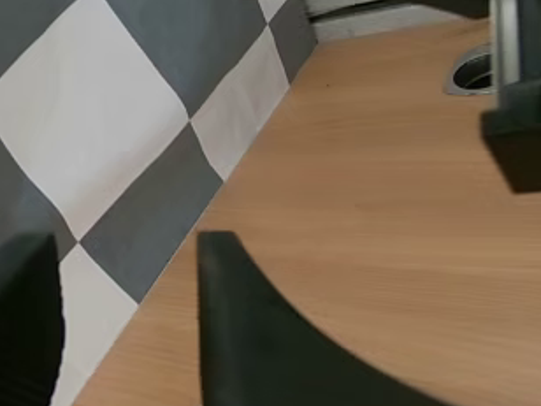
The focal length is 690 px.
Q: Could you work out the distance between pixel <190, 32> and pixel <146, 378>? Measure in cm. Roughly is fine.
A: 31 cm.
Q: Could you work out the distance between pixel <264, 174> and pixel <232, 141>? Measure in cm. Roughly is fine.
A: 6 cm.
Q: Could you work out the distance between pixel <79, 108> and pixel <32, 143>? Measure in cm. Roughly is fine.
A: 5 cm.
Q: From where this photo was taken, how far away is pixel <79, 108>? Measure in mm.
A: 542 mm.
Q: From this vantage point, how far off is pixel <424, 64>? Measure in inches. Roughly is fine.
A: 27 in.
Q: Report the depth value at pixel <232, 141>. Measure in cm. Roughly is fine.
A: 70 cm.
